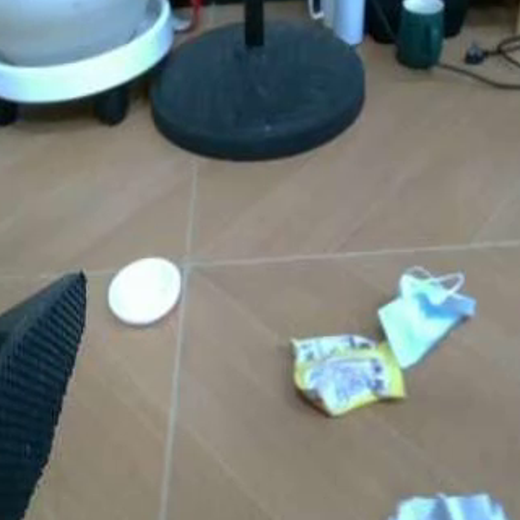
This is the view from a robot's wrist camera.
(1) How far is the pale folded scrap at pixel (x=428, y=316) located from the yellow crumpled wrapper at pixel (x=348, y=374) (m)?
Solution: 0.111m
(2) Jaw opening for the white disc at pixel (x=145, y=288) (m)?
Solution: 0.097m
